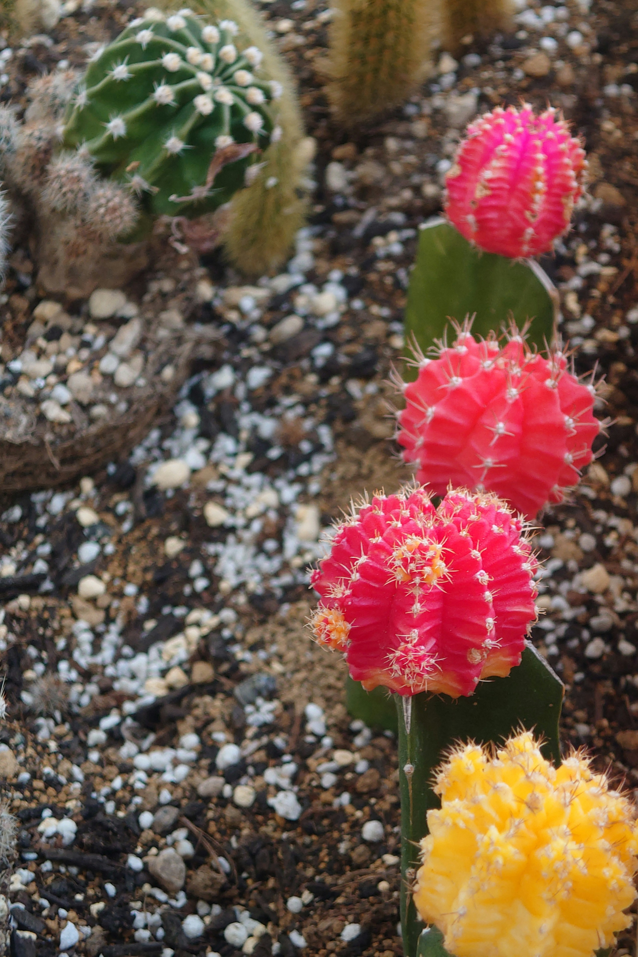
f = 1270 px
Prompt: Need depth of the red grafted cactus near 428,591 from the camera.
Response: ~266 millimetres.

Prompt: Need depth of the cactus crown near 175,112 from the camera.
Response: ~375 millimetres.

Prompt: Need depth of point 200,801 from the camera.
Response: ~354 millimetres.

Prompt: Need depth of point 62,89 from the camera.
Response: ~396 millimetres.

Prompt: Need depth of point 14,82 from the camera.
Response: ~433 millimetres.

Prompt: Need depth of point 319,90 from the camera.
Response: ~484 millimetres.

